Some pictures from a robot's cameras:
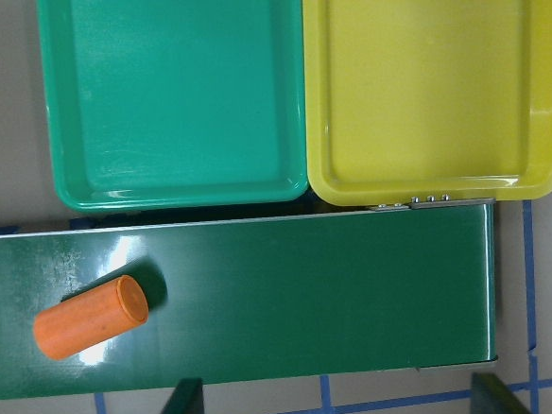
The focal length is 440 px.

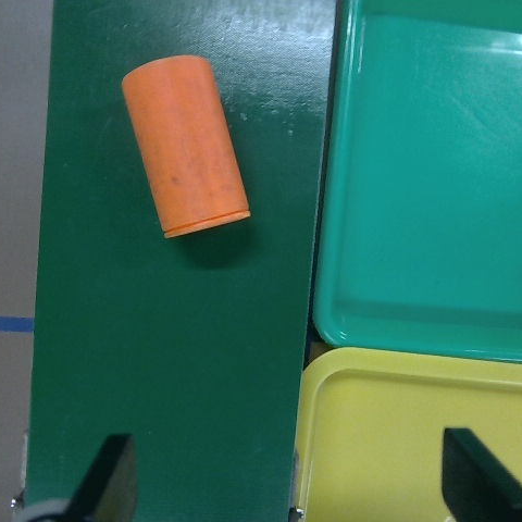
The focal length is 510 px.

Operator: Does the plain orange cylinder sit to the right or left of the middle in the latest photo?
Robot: Left.
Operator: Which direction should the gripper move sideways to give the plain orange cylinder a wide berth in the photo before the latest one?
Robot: Right.
